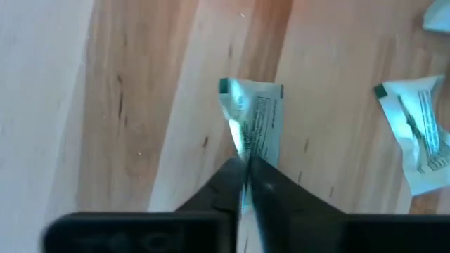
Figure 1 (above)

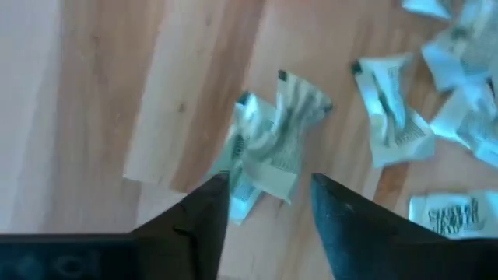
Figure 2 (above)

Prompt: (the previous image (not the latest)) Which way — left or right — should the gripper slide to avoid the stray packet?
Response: left

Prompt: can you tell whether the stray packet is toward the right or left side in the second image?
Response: right

